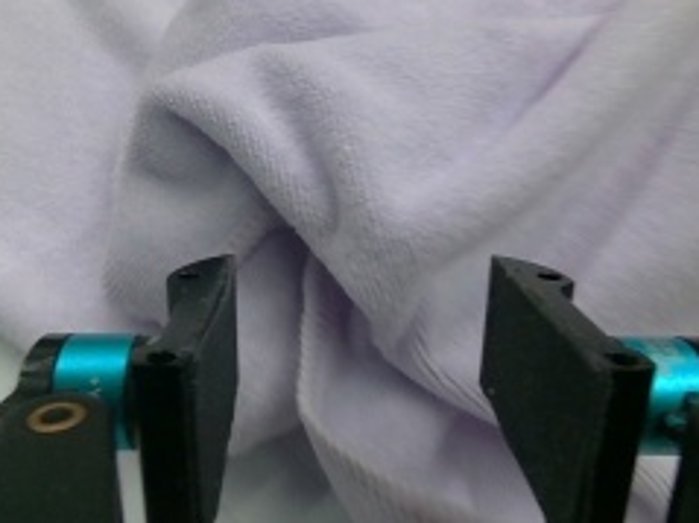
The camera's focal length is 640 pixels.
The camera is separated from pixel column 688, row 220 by 15.2 cm.
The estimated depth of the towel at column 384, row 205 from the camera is 11.2 cm.
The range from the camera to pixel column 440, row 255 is 12.1 cm.
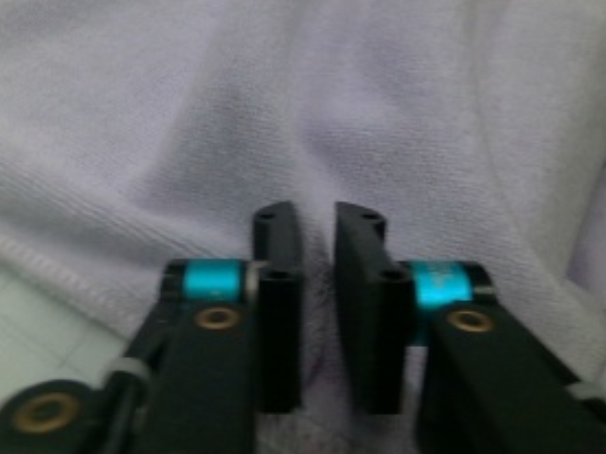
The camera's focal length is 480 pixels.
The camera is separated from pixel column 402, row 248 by 10.3 cm.
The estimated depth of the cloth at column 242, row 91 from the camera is 11.3 cm.
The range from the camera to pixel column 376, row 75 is 13.1 cm.
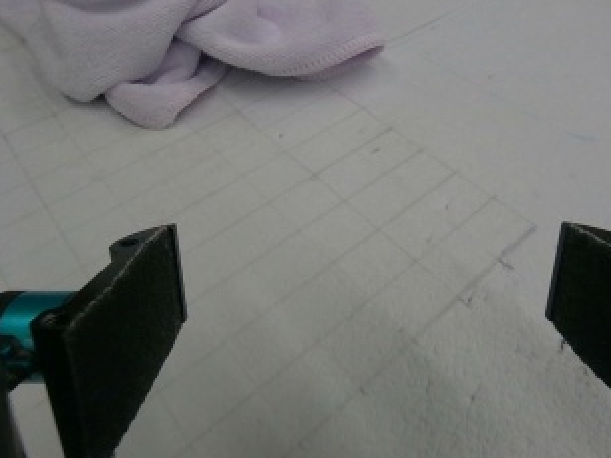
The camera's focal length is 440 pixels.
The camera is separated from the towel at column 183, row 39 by 21.5 cm.
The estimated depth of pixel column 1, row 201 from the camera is 18.3 cm.
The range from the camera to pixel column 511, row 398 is 12.8 cm.
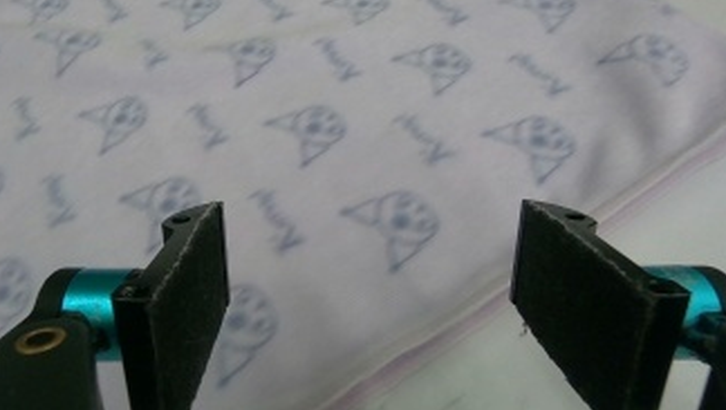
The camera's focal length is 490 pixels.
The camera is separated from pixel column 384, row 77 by 20.7 cm.
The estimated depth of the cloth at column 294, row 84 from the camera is 20.6 cm.
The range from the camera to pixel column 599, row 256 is 8.1 cm.
